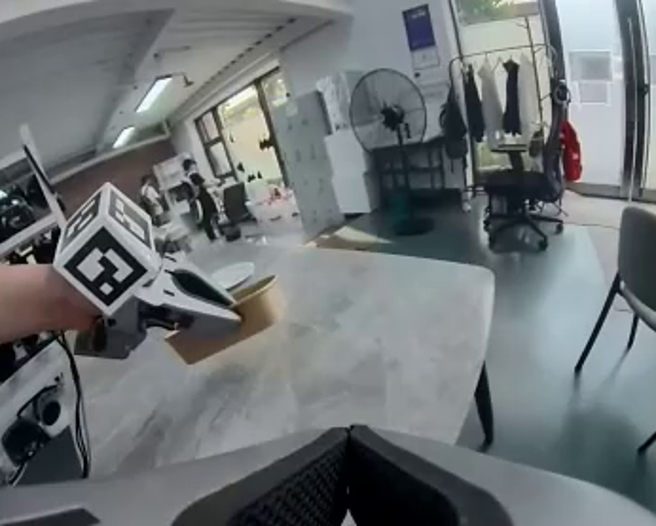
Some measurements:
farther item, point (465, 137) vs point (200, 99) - Point (200, 99).
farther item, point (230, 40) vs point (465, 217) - Point (230, 40).
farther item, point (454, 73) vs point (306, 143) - Point (306, 143).
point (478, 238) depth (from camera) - 7.4 feet.
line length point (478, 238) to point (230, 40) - 12.8 feet.
